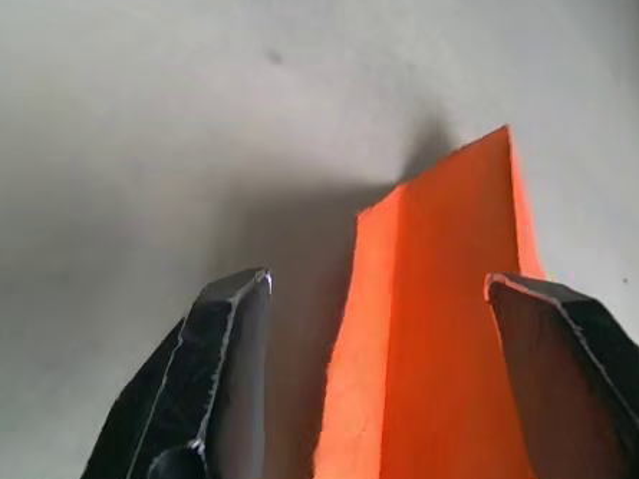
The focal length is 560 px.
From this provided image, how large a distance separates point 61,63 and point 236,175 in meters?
0.045

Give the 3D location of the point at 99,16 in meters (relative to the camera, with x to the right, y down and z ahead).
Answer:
(-0.051, -0.052, 0.132)

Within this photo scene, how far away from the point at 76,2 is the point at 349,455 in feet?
0.393

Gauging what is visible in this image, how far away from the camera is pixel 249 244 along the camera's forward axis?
5.26 inches

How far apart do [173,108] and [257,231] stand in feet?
0.117

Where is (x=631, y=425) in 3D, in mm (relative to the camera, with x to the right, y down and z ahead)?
(35, 21, 61)

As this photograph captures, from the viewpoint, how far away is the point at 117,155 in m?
0.121

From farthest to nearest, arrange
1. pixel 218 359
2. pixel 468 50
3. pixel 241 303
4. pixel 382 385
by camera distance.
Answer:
pixel 468 50 → pixel 382 385 → pixel 241 303 → pixel 218 359

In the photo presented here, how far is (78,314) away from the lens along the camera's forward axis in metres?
0.104

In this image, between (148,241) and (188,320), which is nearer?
(188,320)

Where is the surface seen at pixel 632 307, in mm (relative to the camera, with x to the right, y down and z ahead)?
(139, 30, 244)

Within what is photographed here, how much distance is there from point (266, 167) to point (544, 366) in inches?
3.48

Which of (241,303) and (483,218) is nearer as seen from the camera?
(241,303)

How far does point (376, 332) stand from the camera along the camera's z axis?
0.147 m

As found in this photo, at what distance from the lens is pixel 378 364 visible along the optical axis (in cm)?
14.2

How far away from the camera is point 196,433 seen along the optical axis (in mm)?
62

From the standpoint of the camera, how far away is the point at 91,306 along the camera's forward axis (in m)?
0.106

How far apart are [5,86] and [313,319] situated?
0.267 feet

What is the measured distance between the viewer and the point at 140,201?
0.396 ft

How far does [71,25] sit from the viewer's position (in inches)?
4.96

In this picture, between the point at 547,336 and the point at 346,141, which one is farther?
the point at 346,141

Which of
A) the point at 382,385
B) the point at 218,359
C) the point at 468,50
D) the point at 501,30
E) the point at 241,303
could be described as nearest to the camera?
the point at 218,359
